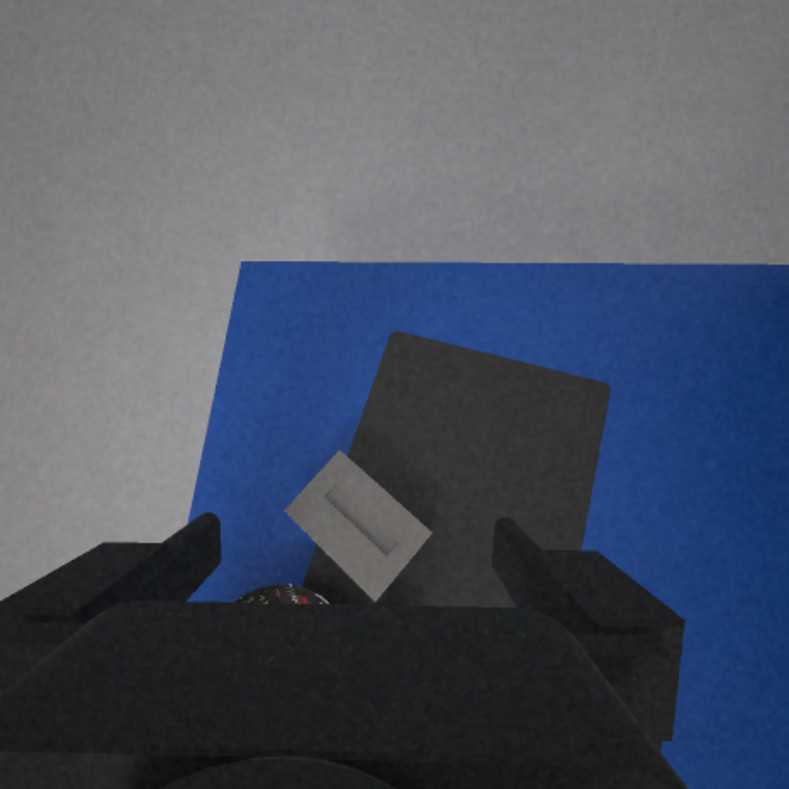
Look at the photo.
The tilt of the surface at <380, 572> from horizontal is 0°.
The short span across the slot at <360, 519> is 1.7 centimeters.
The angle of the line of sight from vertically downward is 20°.
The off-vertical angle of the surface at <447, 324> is 90°.
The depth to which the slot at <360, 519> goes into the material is 0.6 centimeters.
